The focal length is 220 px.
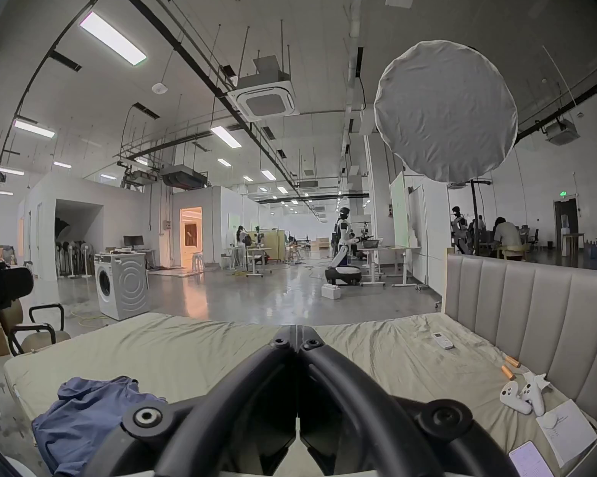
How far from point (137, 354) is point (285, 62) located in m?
5.85

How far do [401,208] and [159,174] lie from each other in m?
7.34

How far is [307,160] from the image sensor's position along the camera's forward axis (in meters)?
8.55

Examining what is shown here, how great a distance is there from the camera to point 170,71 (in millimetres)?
3688

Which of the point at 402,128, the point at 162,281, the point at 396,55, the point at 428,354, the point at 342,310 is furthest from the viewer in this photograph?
the point at 162,281

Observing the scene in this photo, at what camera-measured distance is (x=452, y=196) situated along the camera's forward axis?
578.9 cm

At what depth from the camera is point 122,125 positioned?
5180 mm

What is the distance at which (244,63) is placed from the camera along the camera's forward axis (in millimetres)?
4004

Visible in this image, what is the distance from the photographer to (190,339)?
92.2 cm

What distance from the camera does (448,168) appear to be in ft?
3.42

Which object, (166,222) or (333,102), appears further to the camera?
(166,222)

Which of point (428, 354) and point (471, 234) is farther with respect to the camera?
point (471, 234)

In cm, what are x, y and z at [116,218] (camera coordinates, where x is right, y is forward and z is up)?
(-609.8, 555.5, 63.6)

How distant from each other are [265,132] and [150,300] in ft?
21.92

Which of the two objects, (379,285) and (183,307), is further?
(379,285)

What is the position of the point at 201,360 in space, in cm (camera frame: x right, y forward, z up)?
(-39.1, 73.3, -50.0)

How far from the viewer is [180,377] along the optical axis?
0.60 metres

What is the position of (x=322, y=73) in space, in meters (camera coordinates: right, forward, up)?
(0.628, 4.516, 4.261)

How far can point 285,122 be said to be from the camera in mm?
6777

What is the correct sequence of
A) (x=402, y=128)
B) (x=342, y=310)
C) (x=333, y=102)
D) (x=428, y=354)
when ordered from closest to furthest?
1. (x=428, y=354)
2. (x=402, y=128)
3. (x=342, y=310)
4. (x=333, y=102)

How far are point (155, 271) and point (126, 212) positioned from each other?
240.0 cm

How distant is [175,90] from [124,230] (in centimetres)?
483.6

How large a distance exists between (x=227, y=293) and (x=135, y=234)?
512.7 centimetres
